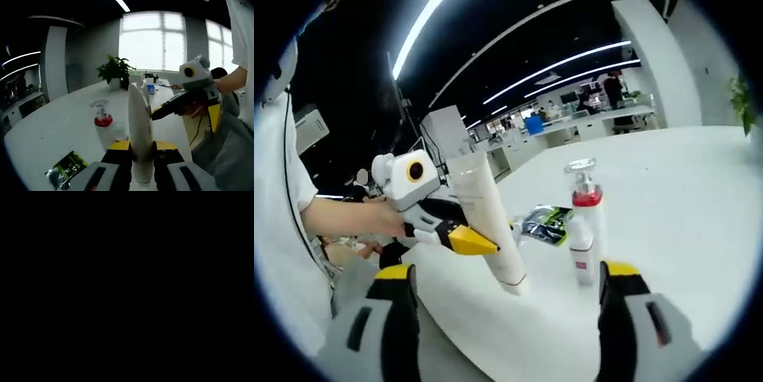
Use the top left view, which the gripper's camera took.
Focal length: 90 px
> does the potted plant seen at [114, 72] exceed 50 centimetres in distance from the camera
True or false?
True.
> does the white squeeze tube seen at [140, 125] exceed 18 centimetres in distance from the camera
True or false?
False.
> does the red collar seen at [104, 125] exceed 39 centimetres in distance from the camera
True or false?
False.
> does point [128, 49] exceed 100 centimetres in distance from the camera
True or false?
True.
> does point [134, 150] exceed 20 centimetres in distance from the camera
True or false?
False.
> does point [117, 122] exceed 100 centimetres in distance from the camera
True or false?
False.
